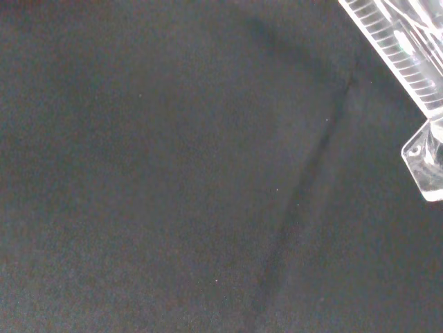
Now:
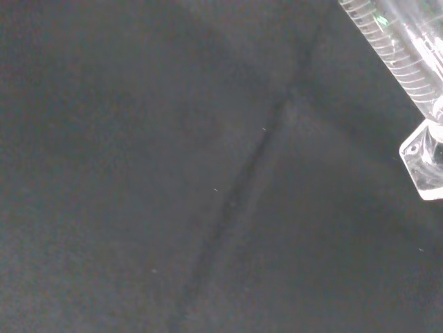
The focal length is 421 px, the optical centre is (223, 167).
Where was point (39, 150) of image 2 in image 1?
[89, 159]
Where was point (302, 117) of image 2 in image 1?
[371, 103]
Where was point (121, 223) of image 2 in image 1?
[178, 231]
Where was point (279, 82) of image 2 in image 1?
[340, 67]
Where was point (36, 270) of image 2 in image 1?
[94, 283]
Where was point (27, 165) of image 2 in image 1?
[79, 175]
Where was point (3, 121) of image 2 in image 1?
[53, 132]
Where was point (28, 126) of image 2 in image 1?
[77, 135]
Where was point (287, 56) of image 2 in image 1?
[347, 38]
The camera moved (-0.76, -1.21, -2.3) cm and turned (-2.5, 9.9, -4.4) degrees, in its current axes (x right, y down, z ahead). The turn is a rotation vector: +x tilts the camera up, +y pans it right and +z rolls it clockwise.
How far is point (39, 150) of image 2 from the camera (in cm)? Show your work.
Match in image 1: (89, 159)
Lens distortion: small
With the camera's turn undone = (89, 159) rotated by (2.5, -9.9, 4.4) degrees = (5, 125)
Shift in x = 5 - 39 = -34 px
Pixels from centre = 5 - 223 = -218 px
Depth = (focal length × move right - pixels from centre × move ahead) / shift = (421 × (-0.76) - (-218) × (-2.3)) / (-34) = (-319.96 - 501.4) / (-34) = -821.36 / (-34) = 24.2 cm
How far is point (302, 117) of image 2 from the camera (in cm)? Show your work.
Match in image 1: (371, 103)
Lens distortion: small
With the camera's turn undone = (371, 103) rotated by (2.5, -9.9, 4.4) degrees = (299, 96)
Shift in y = 96 - 117 = -21 px
Pixels from centre = 96 - 167 = -71 px
Depth = (focal length × move down - pixels from centre × move ahead) / shift = (421 × (-1.21) - (-71) × (-2.3)) / (-21) = (-509.41 - 163.3) / (-21) = -672.71 / (-21) = 32.0 cm
